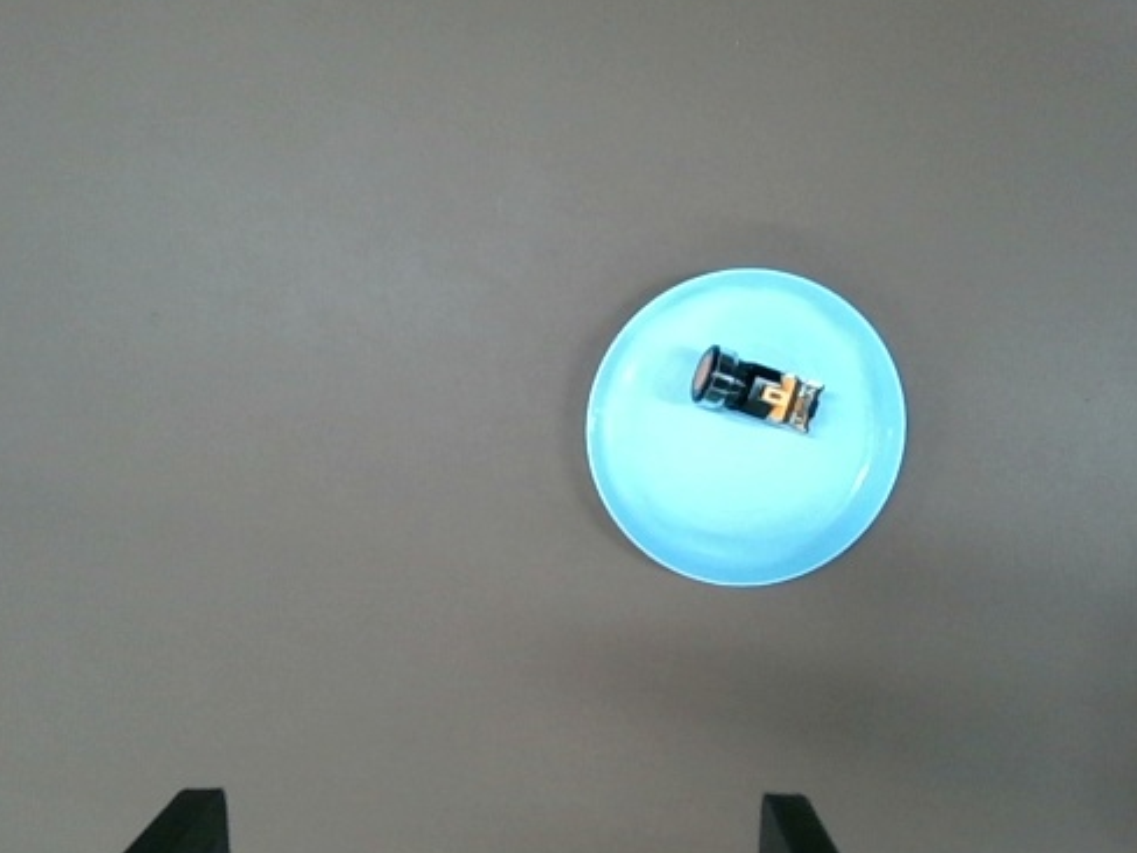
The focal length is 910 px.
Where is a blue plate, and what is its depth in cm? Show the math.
Position in the image: (725, 497)
Edges: (633, 540), (859, 314)
Span in pixels = √((859 − 633)² + (540 − 314)²) = 320 px
Physical span ≈ 18.5 cm
Depth = focal length × physical span / span in pixels = 910 × 18.5 / 320 = 52.6 cm
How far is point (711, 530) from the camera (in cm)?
55.0
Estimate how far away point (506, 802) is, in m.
0.582
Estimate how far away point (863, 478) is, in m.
0.537
